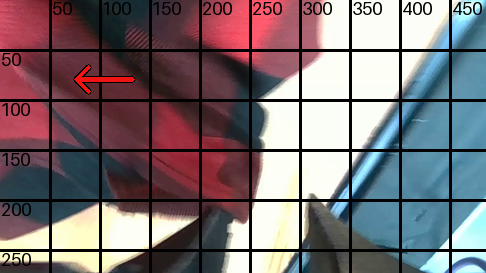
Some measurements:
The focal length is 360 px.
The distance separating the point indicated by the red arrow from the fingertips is 3.3 inches.
